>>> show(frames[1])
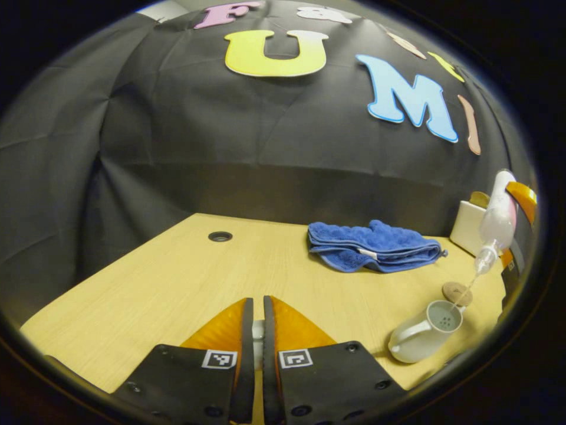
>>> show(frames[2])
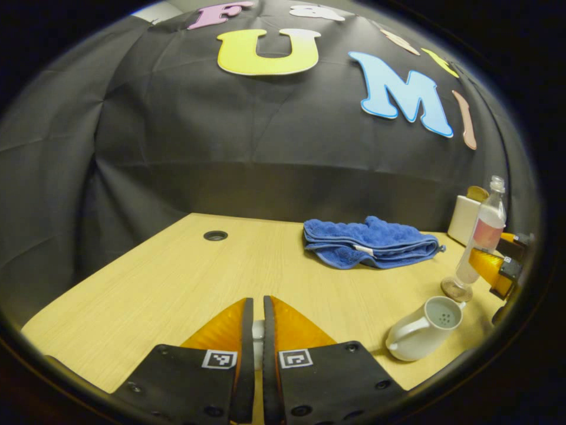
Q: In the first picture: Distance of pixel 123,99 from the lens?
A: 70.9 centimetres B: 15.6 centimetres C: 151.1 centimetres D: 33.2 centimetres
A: D
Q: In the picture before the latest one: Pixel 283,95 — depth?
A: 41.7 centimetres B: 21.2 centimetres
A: A
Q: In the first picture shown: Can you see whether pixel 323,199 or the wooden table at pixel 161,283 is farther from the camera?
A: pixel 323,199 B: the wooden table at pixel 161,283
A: A
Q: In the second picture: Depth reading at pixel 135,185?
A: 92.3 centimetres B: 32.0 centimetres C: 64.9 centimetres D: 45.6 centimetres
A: D
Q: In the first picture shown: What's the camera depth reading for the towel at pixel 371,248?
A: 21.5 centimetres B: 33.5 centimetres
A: B
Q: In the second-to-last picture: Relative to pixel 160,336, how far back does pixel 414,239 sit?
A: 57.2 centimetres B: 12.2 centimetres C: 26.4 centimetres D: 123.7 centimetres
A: C
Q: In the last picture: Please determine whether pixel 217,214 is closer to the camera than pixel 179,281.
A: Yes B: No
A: B
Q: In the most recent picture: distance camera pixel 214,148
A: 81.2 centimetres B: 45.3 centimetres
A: B
